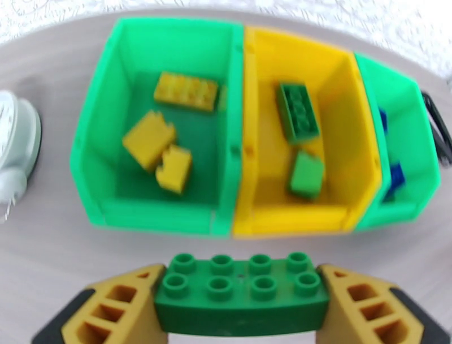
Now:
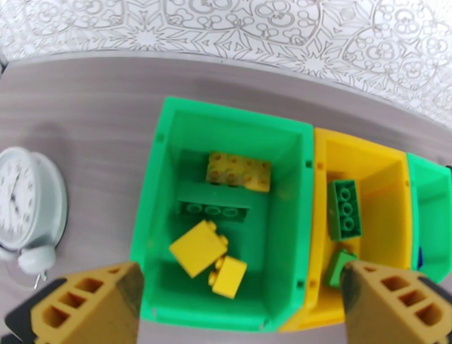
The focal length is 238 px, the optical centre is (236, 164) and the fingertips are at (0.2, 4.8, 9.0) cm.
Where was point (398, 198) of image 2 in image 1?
[352, 95]
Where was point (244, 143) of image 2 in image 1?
[188, 54]
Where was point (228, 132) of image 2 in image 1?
[171, 43]
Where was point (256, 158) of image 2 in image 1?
[201, 75]
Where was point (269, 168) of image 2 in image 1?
[215, 89]
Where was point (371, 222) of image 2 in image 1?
[332, 129]
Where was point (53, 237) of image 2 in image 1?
[25, 163]
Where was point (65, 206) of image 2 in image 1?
[38, 137]
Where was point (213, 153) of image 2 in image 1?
[164, 71]
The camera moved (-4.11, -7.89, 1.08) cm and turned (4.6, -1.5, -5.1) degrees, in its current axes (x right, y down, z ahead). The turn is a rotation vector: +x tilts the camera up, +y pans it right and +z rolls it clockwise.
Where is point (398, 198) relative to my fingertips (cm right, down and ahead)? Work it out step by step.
Match in image 1: (352, 95)
Lens distortion: too large to triangulate
Estimated depth ≈ 19.7 cm
Right of the camera ≈ 16.5 cm
Down from the camera ≈ 3.6 cm
From the fingertips = (right, down, depth) − fingertips = (16.5, 3.6, 19.7) − (0.2, 4.8, 9.0) = (16.3, -1.2, 10.7) cm
Would the fingertips close on that exact spot? no
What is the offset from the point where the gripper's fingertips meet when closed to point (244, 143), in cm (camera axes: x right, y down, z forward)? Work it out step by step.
Match in image 1: (188, 54)
Lens distortion: too large to triangulate
Estimated depth ≈ 21.1 cm
Right of the camera = (x − centre x) × depth / focal length = (244 − 236) × 21.1 / 238 = 0.7 cm
Down from the camera = (y − centre y) × depth / focal length = (143 − 164) × 21.1 / 238 = -1.9 cm
From the fingertips = (right, down, depth) − fingertips = (0.7, -1.9, 21.1) − (0.2, 4.8, 9.0) = (0.5, -6.7, 12.1) cm
Would the fingertips close on that exact spot? no
